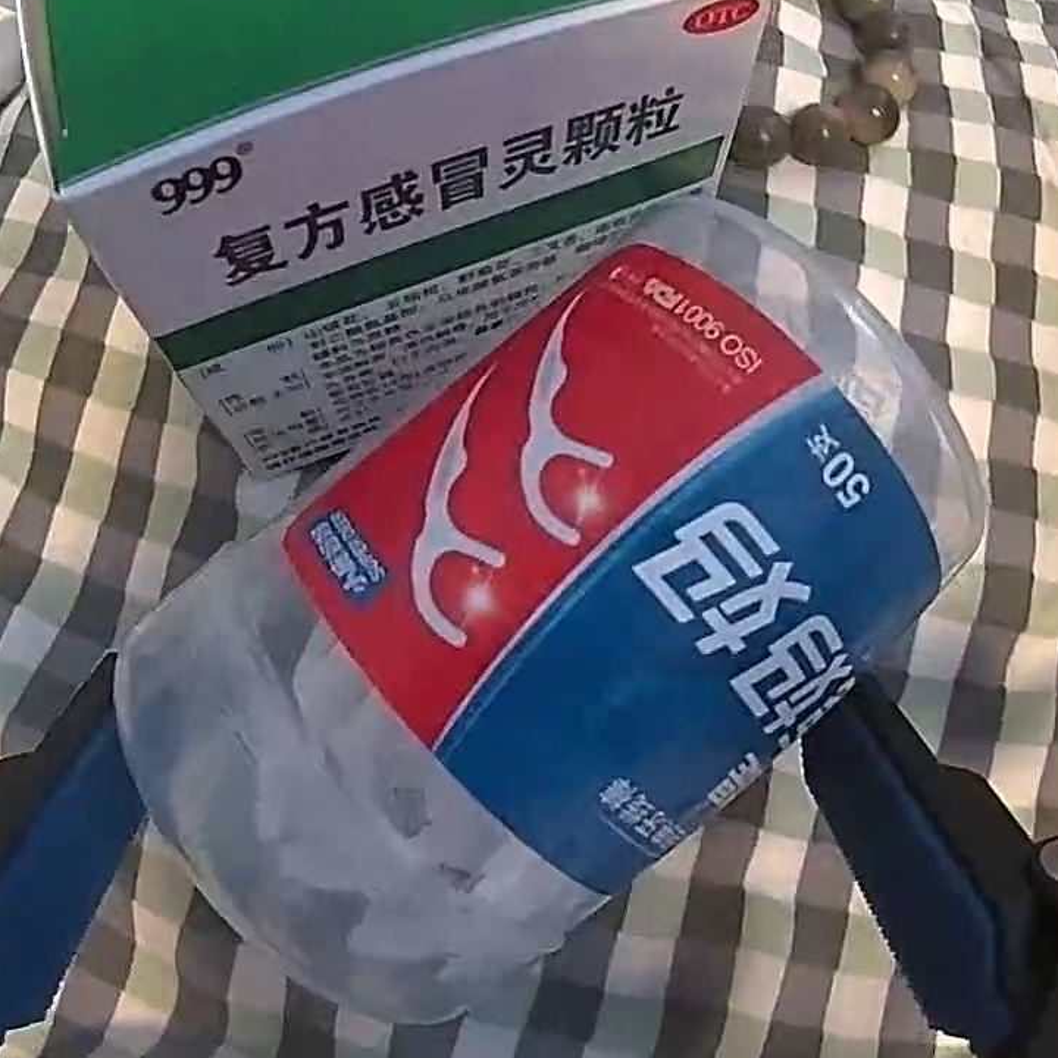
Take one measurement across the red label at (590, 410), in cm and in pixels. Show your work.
Physical size ~ 4.9 cm
Opposite edges: (346, 646), (722, 284)
Size in pixels = sqrt((722 - 346)**2 + (646 - 284)**2) = 522 px
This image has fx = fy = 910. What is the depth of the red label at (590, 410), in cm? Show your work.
Distance = focal length * physical size / size in pixels = 910 * 4.9 / 522 = 8.5 cm
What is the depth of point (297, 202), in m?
0.089
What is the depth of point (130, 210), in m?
0.080
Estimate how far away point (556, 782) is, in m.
0.077
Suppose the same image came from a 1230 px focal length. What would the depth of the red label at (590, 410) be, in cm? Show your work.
Distance = focal length * physical size / size in pixels = 1230 * 4.9 / 522 = 11.5 cm
